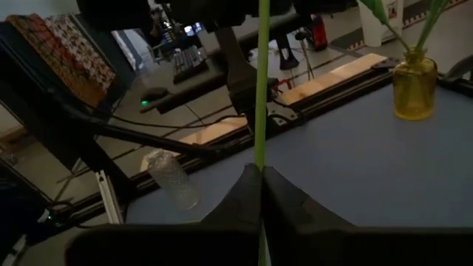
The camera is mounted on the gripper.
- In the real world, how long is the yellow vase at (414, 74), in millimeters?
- About 126 millimeters.
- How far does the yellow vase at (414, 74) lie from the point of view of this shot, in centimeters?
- Approximately 40.5 centimeters.
